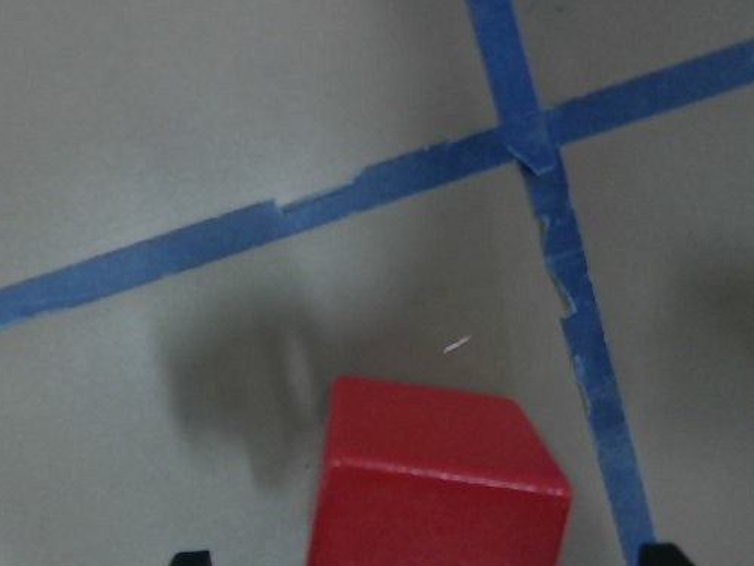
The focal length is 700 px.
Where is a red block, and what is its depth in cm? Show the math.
Location: (431, 536)
Edge pixels: (314, 521), (559, 557)
Size in pixels = √((559 - 314)² + (557 - 521)²) = 248 px
Physical size ≈ 4.9 cm
Distance = focal length × physical size / size in pixels = 700 × 4.9 / 248 = 13.8 cm
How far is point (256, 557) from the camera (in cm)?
19.0
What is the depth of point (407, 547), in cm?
13.6
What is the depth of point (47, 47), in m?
0.158
